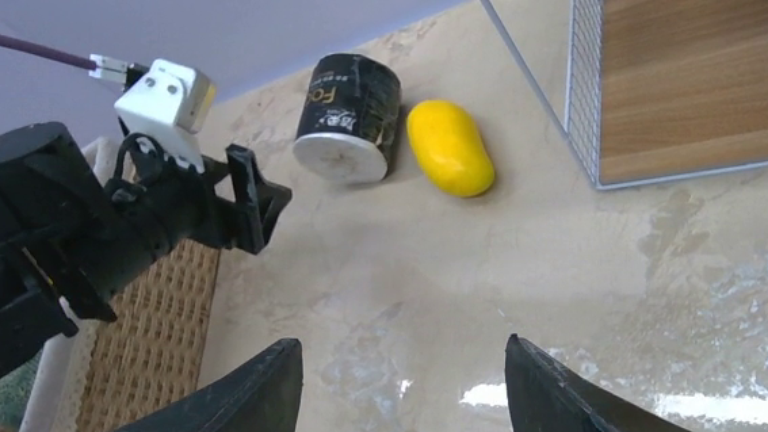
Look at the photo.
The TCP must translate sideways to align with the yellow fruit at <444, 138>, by 0.036 m right.
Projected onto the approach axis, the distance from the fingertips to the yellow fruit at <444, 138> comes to 0.328 m.
